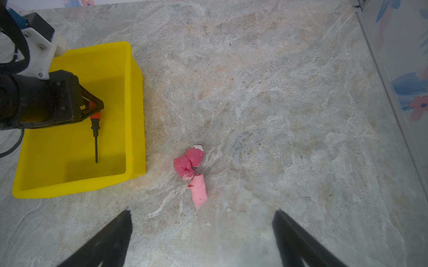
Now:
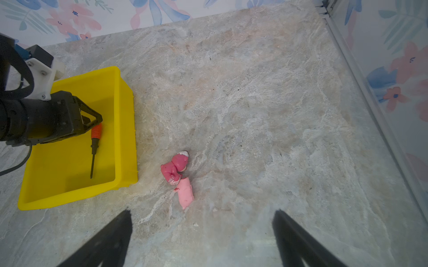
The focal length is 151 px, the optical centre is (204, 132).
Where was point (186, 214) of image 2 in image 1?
[198, 212]
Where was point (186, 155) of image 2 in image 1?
[201, 149]
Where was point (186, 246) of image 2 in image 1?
[197, 246]
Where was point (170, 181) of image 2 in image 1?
[184, 177]
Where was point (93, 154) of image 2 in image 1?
[95, 137]
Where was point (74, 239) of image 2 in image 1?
[75, 229]
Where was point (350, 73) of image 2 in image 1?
[380, 76]
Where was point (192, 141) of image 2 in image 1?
[206, 135]
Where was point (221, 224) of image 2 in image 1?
[234, 225]
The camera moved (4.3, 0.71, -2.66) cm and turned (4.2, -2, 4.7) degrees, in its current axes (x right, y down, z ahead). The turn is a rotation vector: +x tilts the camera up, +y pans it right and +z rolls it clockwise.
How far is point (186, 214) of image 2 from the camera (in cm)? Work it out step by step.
In image 1: (198, 212)
Lens distortion: small, but non-square pixels can throw off triangulation
Depth by eye: about 28.0 cm
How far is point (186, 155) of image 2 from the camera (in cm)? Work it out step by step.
In image 1: (201, 149)
Lens distortion: small
With the camera's turn undone = (201, 149) rotated by (-4.2, 2, -4.7) degrees = (208, 160)
Disparity in x = 208 - 186 = 22 px
Pixels from centre = 208 - 204 = 4 px
Depth = (focal length * move right - pixels from centre * move ahead) / disparity = (151 * 4.3 - 4 * (-2.66)) / 22 = (649.3 - (-10.64)) / 22 = 659.94 / 22 = 30.0 cm
